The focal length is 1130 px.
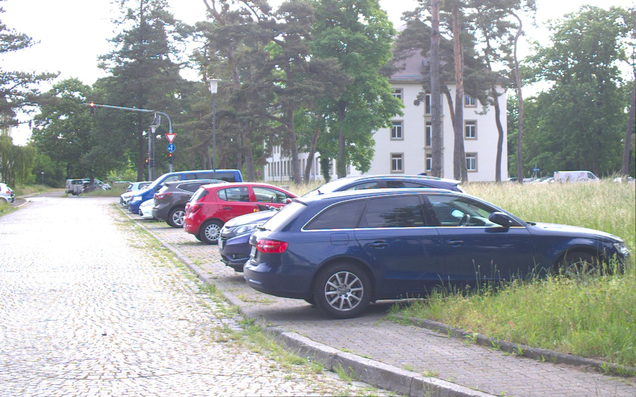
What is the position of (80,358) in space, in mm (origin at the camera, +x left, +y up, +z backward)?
(2096, -1451, -10128)

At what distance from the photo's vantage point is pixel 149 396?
27.3 feet

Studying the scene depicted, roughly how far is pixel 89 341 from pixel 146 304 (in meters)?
3.30

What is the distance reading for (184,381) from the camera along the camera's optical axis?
357 inches

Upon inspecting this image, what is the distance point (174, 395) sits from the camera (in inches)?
332

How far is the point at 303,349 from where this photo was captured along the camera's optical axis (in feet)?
35.0

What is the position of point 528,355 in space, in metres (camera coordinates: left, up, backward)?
(-1.77, -1.33, -9.45)

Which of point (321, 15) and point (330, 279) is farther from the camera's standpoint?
point (321, 15)

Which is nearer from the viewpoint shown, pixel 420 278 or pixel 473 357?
pixel 473 357

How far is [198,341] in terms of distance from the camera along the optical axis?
37.7ft

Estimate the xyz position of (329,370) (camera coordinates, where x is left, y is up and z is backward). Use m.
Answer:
(-0.12, -1.48, -9.61)

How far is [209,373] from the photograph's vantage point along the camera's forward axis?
31.2 feet

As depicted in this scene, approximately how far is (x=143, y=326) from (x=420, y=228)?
3.32 m

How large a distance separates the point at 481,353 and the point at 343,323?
305 cm

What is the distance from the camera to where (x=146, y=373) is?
948 cm

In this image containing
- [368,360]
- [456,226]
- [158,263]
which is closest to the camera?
[368,360]

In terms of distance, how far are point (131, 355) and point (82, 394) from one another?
6.09 feet

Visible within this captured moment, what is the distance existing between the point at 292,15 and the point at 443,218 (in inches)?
2298

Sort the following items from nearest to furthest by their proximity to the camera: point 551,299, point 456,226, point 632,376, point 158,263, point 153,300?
point 632,376 < point 551,299 < point 456,226 < point 153,300 < point 158,263

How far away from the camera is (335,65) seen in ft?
233

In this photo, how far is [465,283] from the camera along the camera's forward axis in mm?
12811

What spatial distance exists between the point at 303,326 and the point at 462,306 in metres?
1.92

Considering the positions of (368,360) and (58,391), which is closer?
(58,391)
